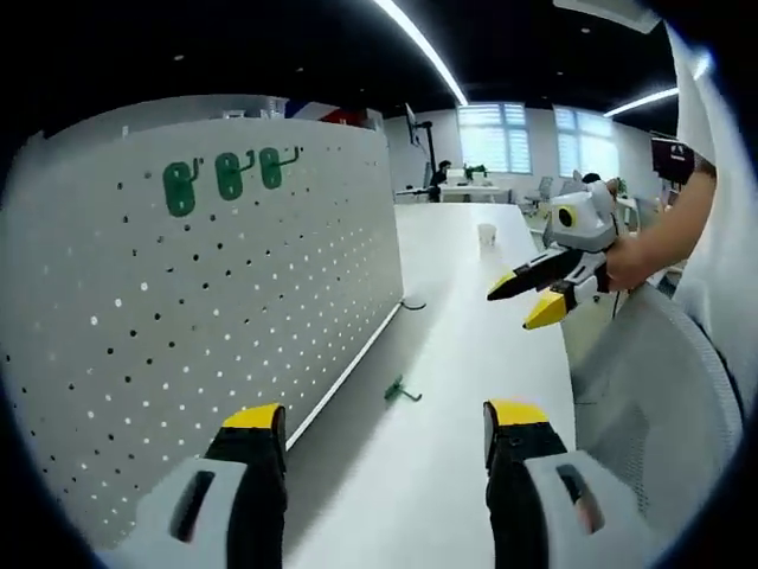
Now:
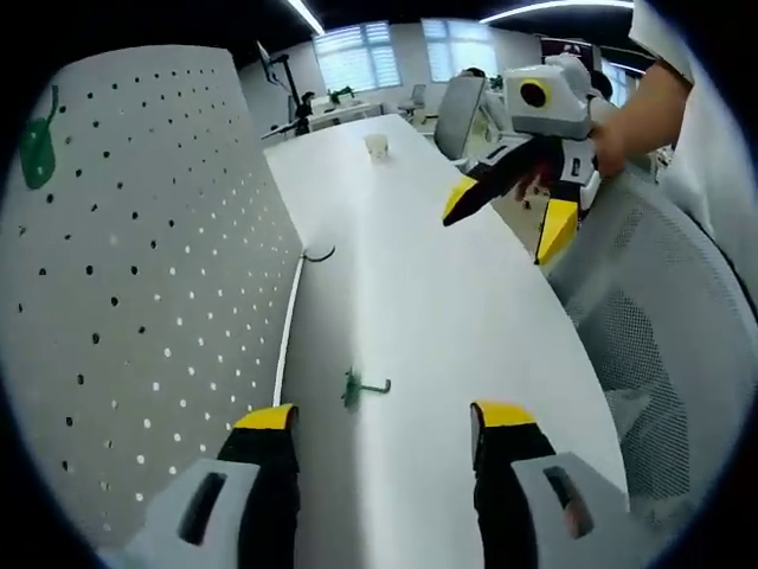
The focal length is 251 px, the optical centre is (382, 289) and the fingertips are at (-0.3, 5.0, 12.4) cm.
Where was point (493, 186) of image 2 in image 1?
[528, 282]
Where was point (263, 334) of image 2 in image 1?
[338, 353]
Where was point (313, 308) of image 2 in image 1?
[392, 339]
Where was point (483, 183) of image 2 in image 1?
[520, 278]
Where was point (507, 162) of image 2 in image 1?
[542, 267]
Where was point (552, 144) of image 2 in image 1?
[579, 258]
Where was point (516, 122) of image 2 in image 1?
[556, 237]
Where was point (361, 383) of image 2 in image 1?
[403, 390]
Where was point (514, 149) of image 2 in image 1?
[550, 258]
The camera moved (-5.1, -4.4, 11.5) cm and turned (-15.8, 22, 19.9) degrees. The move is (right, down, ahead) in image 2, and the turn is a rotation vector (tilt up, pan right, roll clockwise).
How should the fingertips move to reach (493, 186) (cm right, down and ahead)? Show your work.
Same point in image 1: (528, 282)
Lens distortion: too large to triangulate
Depth by eye ≈ 18.7 cm
Right of the camera ≈ 9.5 cm
Down from the camera ≈ -8.8 cm
From the fingertips = (right, down, depth) − fingertips = (9.5, -8.8, 18.7) − (-0.3, 5.0, 12.4) = (9.8, -13.8, 6.3) cm
Between the fingers? no
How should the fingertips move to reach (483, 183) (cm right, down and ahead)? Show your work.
Same point in image 1: (520, 278)
Lens distortion: too large to triangulate
Depth by eye ≈ 18.2 cm
Right of the camera ≈ 8.4 cm
Down from the camera ≈ -8.8 cm
From the fingertips = (right, down, depth) − fingertips = (8.4, -8.8, 18.2) − (-0.3, 5.0, 12.4) = (8.7, -13.8, 5.8) cm
Between the fingers? no
